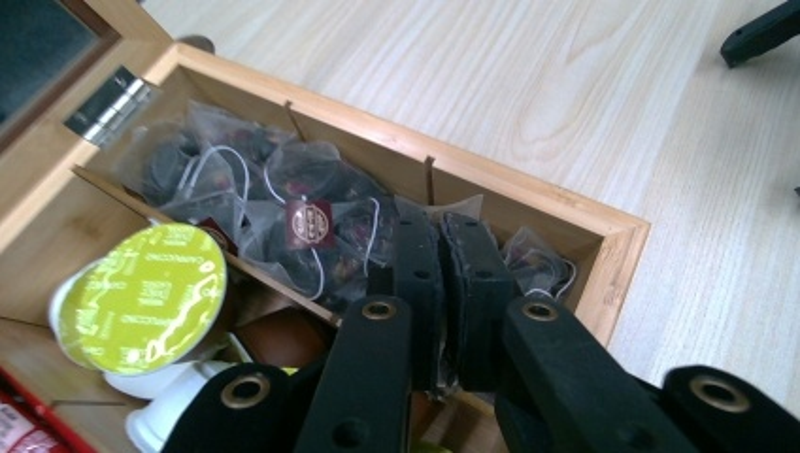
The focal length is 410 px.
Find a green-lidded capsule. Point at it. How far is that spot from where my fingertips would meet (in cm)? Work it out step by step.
Where the fingertips would meet: at (435, 253), depth ≈ 11.4 cm
Green-lidded capsule: at (142, 295), depth ≈ 13.8 cm
Forward = object depth - fingertip depth = 13.8 - 11.4 = 2.4 cm
Right of the fingertips ≈ -9.7 cm
Down from the fingertips ≈ 1.6 cm
Straight-line distance = √(forward² + right² + down²) = √(2.4² + (-9.7)² + 1.6²) = 10.1 cm
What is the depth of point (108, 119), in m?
0.191
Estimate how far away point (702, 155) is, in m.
0.231
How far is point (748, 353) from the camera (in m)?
0.186
